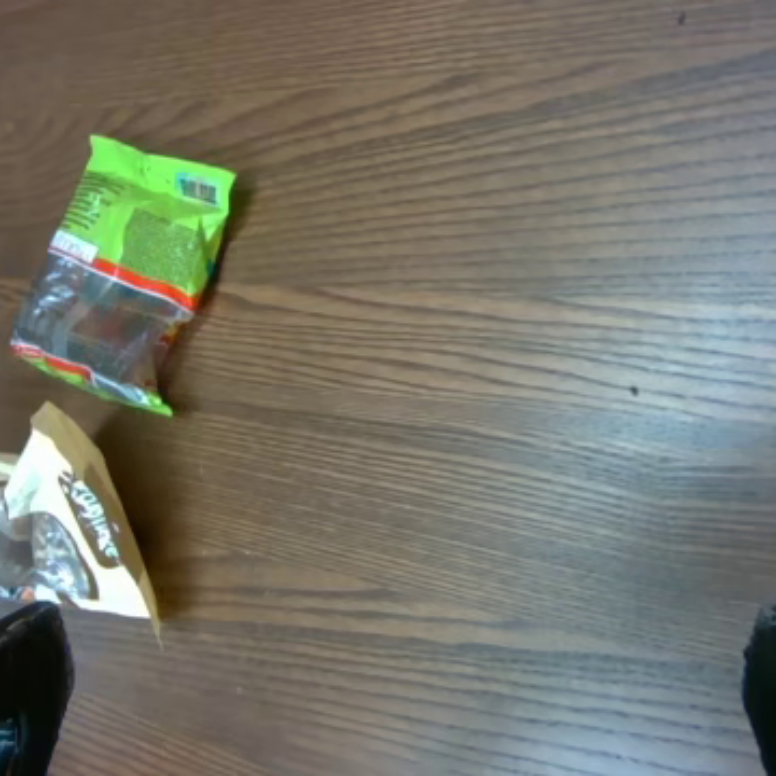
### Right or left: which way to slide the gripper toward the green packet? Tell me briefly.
The green packet? left.

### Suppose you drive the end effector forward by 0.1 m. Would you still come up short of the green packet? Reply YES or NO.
YES.

